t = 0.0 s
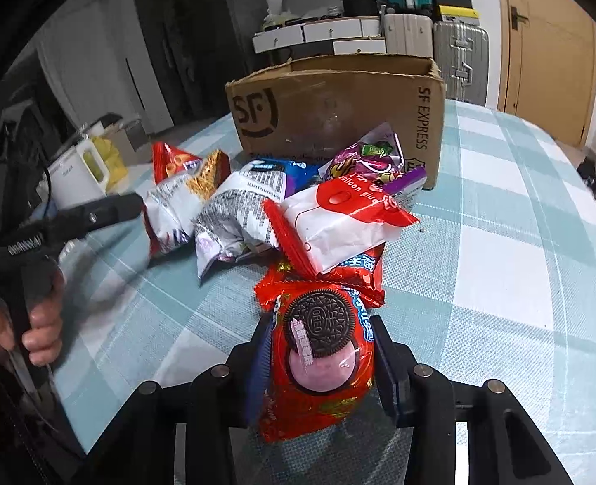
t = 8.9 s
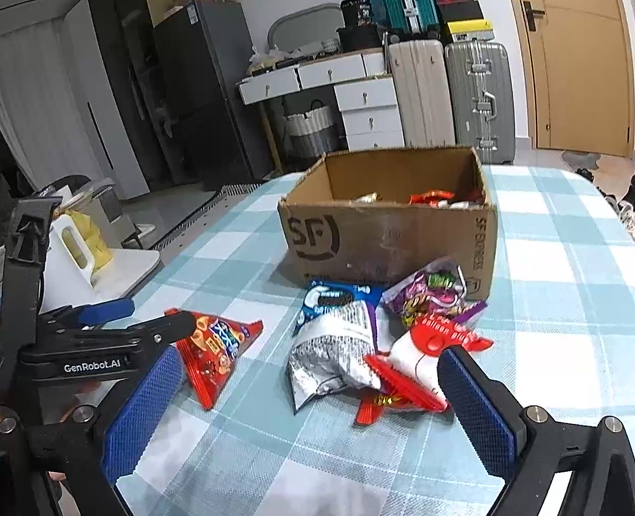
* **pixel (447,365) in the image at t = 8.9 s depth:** 10.2 cm
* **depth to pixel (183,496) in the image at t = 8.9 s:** 16.7 cm
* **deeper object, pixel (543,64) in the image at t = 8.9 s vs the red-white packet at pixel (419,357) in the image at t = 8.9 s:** pixel (543,64) in the image at t = 8.9 s
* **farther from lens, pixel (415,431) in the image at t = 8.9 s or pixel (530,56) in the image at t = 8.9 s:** pixel (530,56) in the image at t = 8.9 s
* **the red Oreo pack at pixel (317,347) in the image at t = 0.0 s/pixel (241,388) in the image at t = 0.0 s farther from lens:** the red Oreo pack at pixel (317,347) in the image at t = 0.0 s
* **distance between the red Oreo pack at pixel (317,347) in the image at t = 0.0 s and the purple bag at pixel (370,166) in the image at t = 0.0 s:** 11.3 cm
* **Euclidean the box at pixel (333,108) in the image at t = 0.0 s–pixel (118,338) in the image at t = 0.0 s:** 24.8 cm
